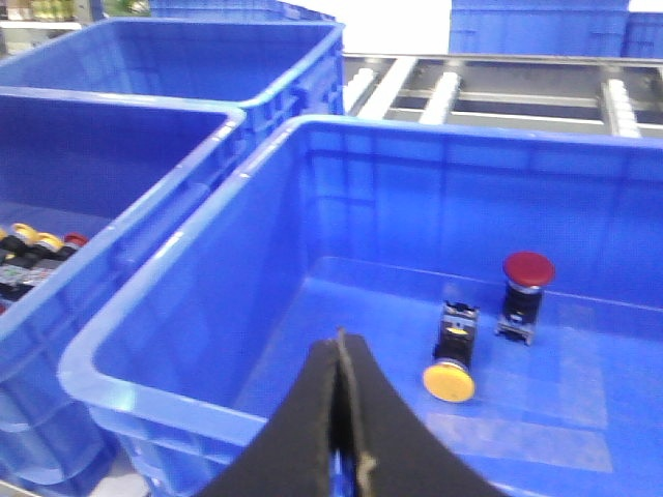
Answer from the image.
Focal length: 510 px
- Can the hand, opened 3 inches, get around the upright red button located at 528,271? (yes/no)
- Yes
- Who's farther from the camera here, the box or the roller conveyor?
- The roller conveyor
